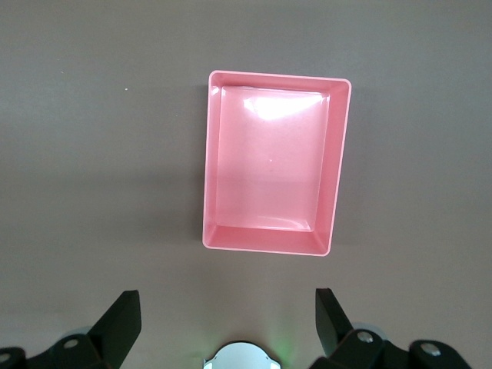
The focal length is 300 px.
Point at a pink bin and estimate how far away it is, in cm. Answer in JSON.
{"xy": [275, 126], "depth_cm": 60.9}
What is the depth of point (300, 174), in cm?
62.9
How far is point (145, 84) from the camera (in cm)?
59.6
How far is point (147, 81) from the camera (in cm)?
59.4
